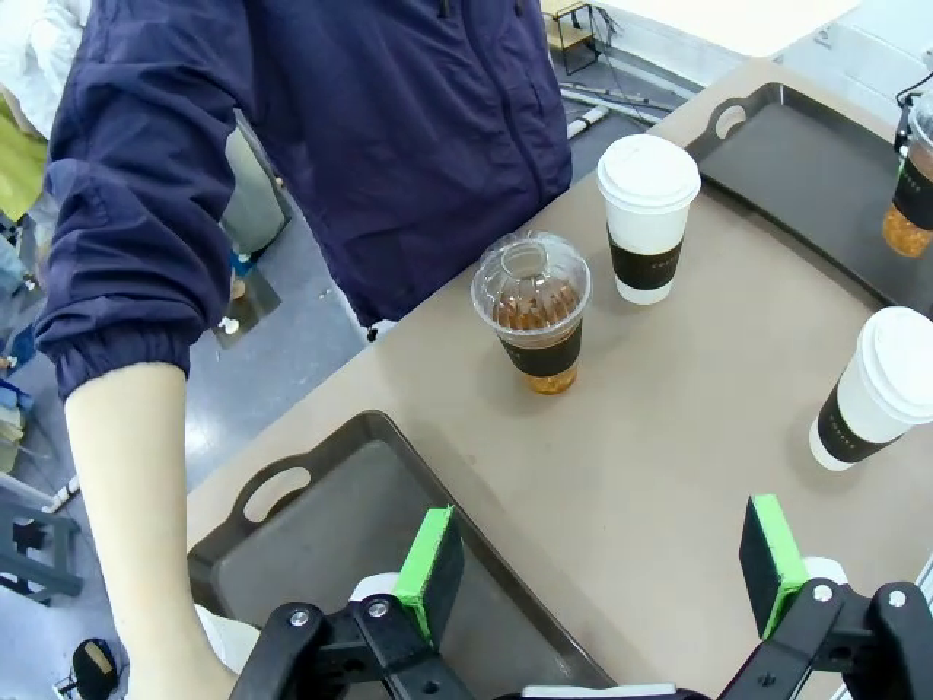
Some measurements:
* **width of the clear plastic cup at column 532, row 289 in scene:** 8 cm.
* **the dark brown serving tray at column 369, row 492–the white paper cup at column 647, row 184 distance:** 38 cm.
